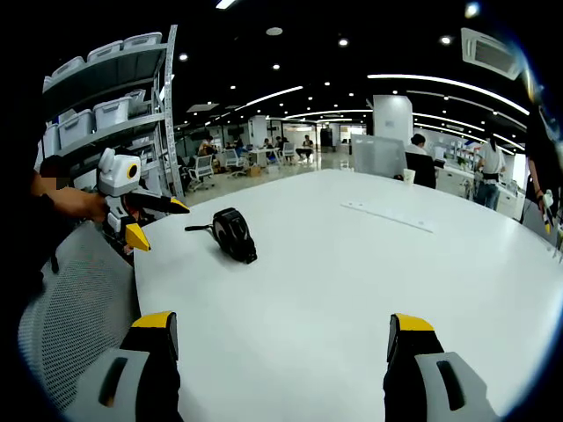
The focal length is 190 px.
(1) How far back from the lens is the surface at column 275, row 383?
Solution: About 0.134 m.
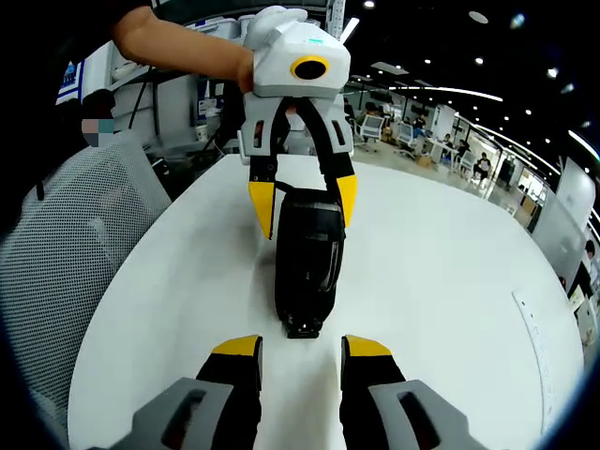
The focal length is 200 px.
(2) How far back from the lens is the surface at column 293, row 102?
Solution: About 0.159 m.
